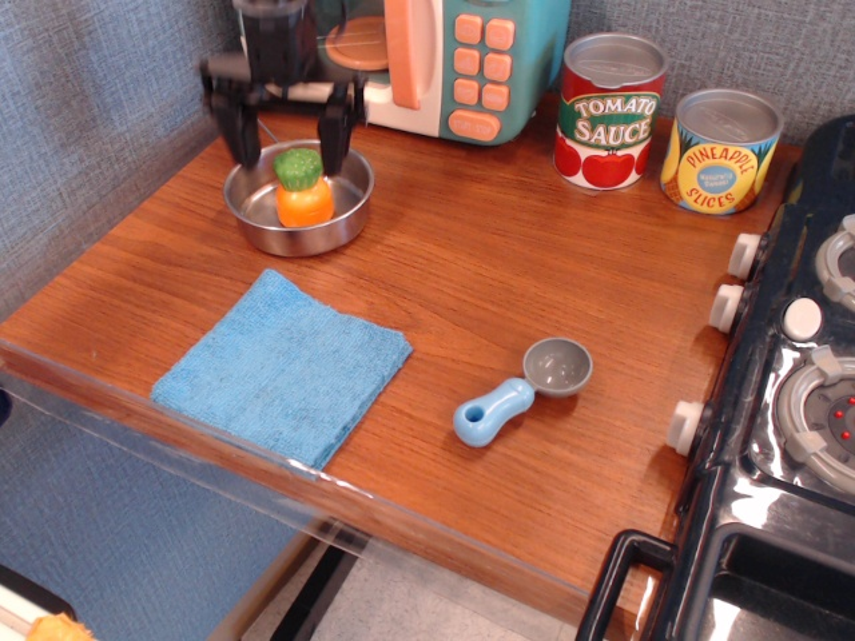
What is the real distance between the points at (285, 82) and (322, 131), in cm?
3.5
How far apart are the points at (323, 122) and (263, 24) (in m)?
0.06
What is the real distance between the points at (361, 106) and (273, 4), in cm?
7.6
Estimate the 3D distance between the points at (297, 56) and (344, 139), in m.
0.05
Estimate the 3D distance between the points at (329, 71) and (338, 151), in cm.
4.6
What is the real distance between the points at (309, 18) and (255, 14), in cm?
4.8
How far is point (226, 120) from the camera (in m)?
0.48
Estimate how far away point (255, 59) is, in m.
0.46
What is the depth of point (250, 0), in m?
0.43
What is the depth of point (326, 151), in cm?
49.0
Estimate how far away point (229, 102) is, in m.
0.48
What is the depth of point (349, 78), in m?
0.47
